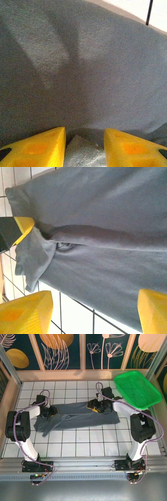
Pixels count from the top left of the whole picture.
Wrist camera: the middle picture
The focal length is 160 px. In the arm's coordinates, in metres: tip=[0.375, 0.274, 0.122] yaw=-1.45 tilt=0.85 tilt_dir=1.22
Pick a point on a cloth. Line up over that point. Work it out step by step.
Cloth: at (131, 222)
Spot straight below the gripper: (165, 263)
Gap right in the image ≈ -0.040 m
Gap up in the image ≈ 0.043 m
Image right, in the arm's axes = (cos(yaw), sin(yaw)) = (cos(-1.45), sin(-1.45)) = (0.121, -0.993)
Image up, in the arm's axes = (-sin(yaw), cos(yaw)) = (0.993, 0.121)
Move = gap right · image right + gap up · image up = -0.040 · (0.121, -0.993) + 0.043 · (0.993, 0.121) = (0.038, 0.045) m
Goal = tip + move = (0.375, 0.274) + (0.038, 0.045) = (0.413, 0.319) m
Distance to move = √(0.038² + 0.045²) = 0.059 m
Lined up already (within 0.02 m)? 0.059 ≥ 0.02, so no
